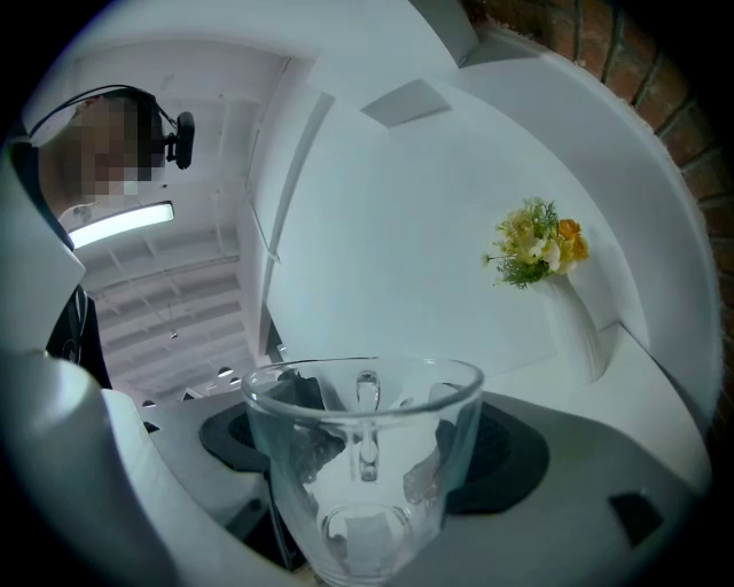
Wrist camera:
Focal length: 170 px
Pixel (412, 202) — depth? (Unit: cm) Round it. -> 51 cm
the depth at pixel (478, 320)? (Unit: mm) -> 448 mm
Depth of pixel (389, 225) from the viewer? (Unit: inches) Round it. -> 23 in
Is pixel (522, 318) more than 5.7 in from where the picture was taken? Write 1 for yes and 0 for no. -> 1
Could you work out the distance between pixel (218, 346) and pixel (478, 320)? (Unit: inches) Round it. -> 235 in
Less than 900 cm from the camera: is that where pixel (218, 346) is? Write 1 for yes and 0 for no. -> 1
